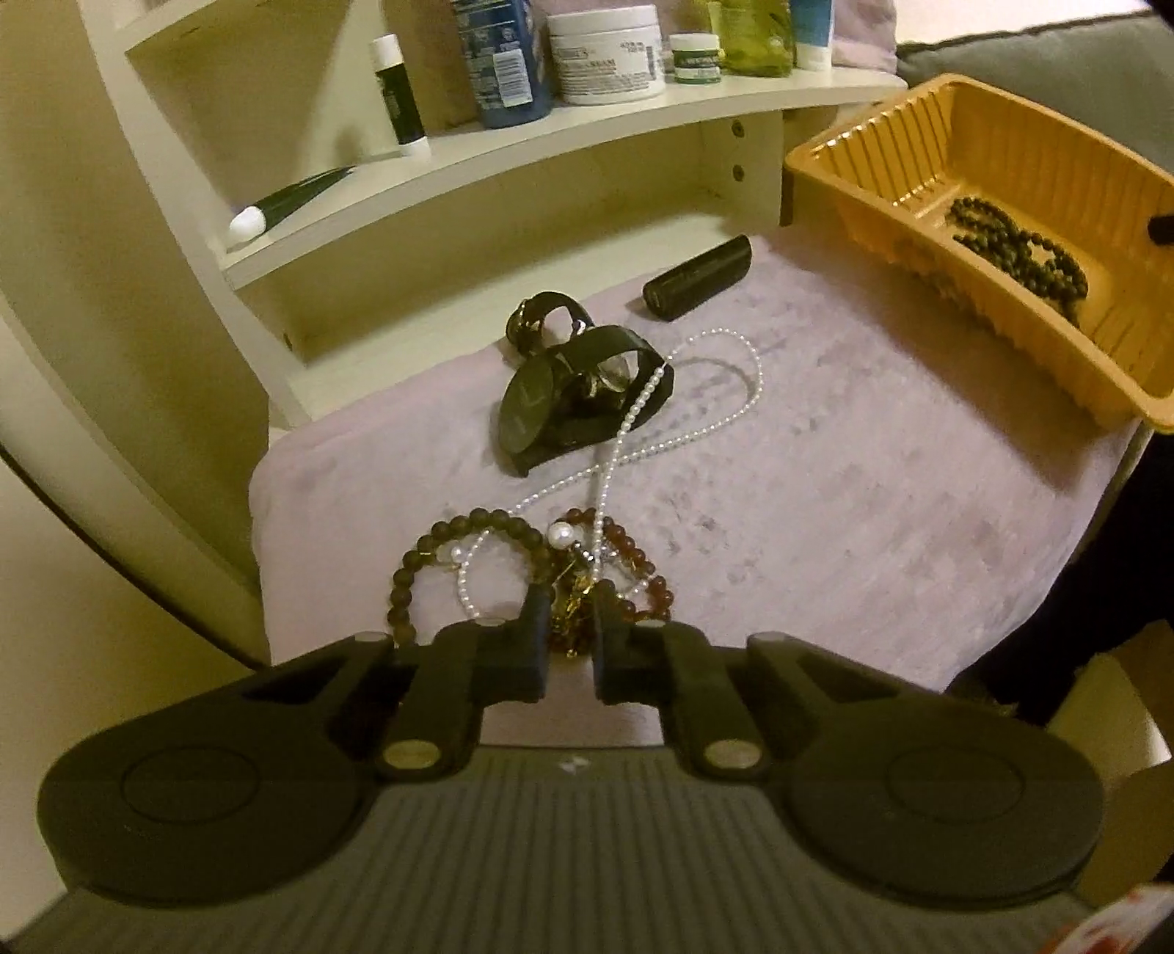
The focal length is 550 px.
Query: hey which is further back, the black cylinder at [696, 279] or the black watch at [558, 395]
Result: Farther: the black cylinder
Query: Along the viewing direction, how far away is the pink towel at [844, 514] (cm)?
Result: That's 18.0 cm.
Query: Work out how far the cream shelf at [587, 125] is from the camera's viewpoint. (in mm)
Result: I'd estimate 231 mm.
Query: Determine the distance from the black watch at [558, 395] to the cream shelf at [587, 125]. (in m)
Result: Around 0.143 m.
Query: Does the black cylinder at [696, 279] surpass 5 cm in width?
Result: no
